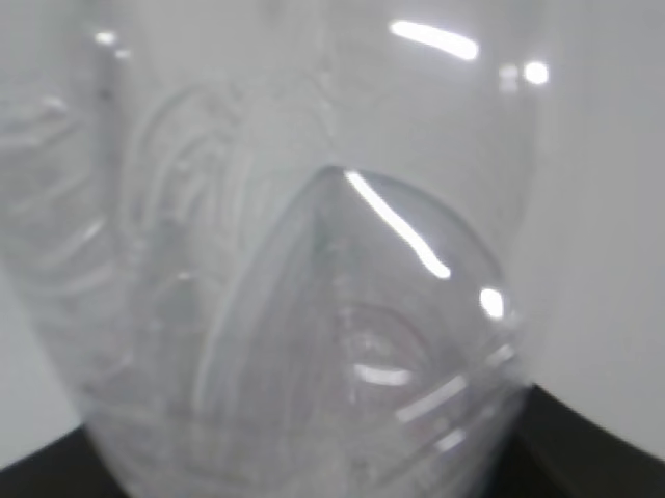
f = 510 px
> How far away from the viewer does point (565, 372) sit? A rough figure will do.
Close to 14 inches.
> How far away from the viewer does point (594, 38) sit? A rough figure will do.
Close to 16 inches.
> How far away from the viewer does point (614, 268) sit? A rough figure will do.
Close to 14 inches.
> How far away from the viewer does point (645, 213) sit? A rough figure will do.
Close to 15 inches.
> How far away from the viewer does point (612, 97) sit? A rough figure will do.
Close to 16 inches.
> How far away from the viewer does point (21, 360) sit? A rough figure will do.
Close to 12 inches.
